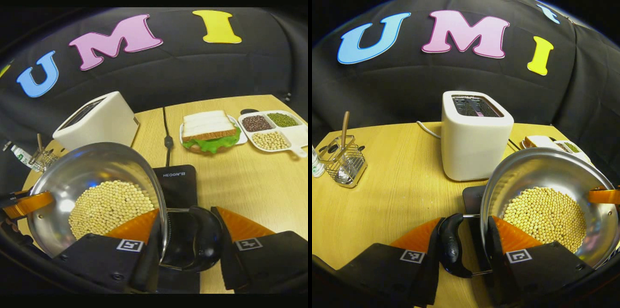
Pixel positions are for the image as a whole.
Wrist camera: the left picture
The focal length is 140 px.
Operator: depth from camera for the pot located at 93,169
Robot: About 236 millimeters
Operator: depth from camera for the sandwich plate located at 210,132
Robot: About 244 millimeters
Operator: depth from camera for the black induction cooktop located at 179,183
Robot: About 210 millimeters
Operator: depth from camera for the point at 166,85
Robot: About 520 millimeters
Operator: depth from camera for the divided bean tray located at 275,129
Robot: About 216 millimeters
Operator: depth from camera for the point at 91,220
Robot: About 186 millimeters
